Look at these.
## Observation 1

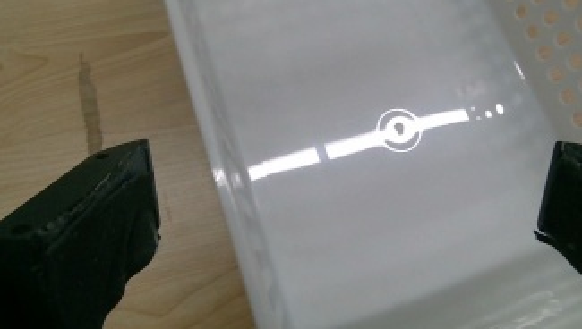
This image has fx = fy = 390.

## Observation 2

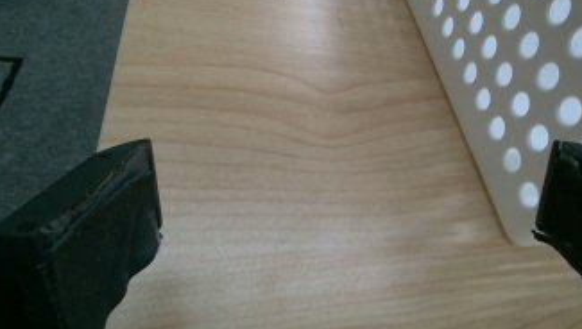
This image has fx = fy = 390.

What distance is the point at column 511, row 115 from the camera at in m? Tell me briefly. It's roughly 0.14 metres from the lens.
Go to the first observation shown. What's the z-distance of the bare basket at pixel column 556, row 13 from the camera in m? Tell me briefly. 0.21 metres or so.
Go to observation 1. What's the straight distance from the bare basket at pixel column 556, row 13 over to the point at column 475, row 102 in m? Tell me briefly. Roughly 0.07 metres in a straight line.
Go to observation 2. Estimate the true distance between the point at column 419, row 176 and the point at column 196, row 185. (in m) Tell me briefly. approx 0.09 metres
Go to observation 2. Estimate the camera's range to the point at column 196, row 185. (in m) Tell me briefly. Its depth is about 0.14 metres.
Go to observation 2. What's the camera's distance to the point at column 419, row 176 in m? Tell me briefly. Looks like 0.16 metres.
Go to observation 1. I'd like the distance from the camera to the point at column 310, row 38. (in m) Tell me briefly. Looks like 0.24 metres.
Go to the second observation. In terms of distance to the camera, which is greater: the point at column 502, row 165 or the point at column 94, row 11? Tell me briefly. That would be the point at column 94, row 11.
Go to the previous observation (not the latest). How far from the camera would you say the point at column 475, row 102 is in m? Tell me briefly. It's 0.24 metres away.
